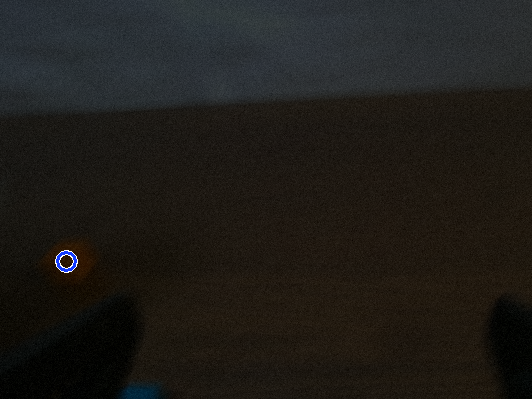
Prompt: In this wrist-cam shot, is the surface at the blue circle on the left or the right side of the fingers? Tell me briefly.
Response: The surface at the blue circle? left.

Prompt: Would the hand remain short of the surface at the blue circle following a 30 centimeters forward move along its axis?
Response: No.

